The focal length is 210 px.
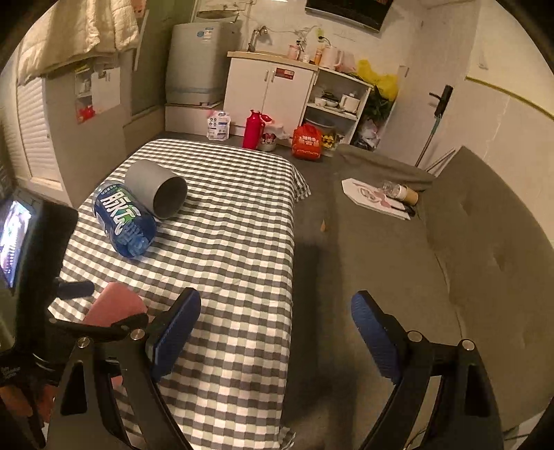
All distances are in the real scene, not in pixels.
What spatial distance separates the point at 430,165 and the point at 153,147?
4.614 feet

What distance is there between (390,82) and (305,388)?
2.184m

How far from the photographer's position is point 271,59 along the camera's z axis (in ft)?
4.240

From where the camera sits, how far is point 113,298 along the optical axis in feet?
0.479

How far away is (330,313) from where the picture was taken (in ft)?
1.724

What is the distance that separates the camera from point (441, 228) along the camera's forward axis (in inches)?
28.55

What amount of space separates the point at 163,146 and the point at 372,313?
55.8cm

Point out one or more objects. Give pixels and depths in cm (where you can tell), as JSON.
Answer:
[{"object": "grey floor", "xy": [314, 254], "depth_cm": 97.4}, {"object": "grey sofa", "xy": [484, 249]}]

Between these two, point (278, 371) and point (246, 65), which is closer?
point (278, 371)

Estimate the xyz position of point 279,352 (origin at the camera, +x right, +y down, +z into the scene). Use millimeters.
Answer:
(3, 131, 206)

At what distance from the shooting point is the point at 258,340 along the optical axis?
20.9 cm

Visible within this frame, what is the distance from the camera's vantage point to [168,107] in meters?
1.515

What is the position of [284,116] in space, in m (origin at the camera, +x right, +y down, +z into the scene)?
(0.056, -0.992, 1.632)

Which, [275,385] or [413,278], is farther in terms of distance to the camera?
[413,278]

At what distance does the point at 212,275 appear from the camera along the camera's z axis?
0.830ft

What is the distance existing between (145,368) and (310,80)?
1.873 meters

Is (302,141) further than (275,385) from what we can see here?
Yes

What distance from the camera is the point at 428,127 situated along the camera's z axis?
104.4cm
